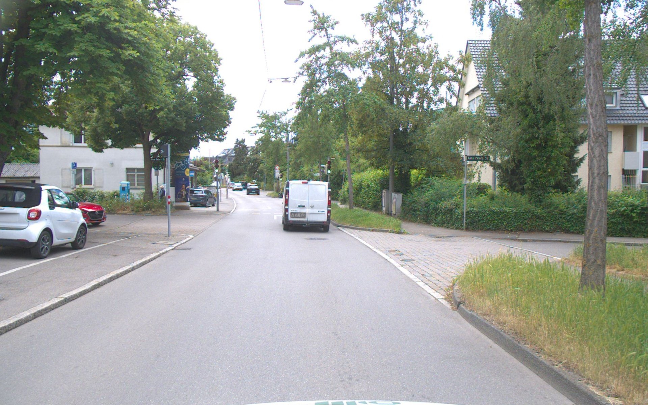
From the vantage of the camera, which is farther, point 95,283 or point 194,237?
point 194,237

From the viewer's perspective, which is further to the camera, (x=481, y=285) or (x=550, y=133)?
(x=550, y=133)

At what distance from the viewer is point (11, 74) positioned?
69.1 ft

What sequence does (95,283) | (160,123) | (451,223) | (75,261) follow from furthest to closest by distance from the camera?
(160,123) → (451,223) → (75,261) → (95,283)

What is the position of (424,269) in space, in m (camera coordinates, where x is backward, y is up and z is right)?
(-11.27, -1.38, 1.98)

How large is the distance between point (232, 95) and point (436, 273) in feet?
80.3

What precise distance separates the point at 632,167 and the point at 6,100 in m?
34.9

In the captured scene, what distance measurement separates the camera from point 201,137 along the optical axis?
32971 millimetres

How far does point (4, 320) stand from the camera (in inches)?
255

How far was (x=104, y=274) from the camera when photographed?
32.5 ft

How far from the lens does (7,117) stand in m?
18.3

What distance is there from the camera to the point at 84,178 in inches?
1665

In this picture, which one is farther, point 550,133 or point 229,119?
point 229,119

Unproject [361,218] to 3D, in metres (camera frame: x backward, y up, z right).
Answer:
(-23.50, -0.79, 1.37)

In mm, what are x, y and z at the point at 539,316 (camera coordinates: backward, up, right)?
(-5518, -1128, 2124)

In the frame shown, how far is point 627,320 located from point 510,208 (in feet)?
57.6

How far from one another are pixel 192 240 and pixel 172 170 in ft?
65.1

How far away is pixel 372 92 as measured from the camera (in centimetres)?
2886

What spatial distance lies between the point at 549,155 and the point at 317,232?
917 cm

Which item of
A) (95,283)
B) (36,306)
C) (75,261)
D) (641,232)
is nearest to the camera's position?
(36,306)

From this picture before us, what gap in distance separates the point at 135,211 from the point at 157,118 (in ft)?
17.4

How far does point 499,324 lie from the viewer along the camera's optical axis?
6.05m

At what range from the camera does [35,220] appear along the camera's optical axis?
11.6 m
